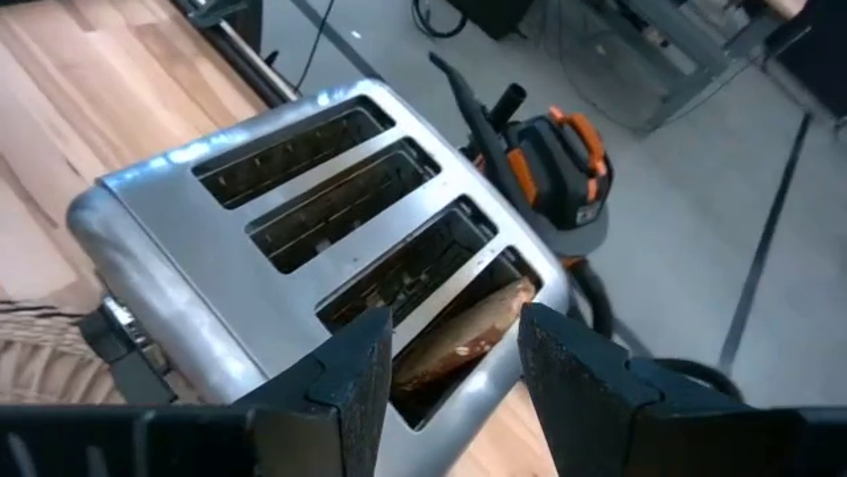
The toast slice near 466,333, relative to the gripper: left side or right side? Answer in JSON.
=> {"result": "right"}
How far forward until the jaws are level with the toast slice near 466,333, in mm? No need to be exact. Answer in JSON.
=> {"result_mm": 131}
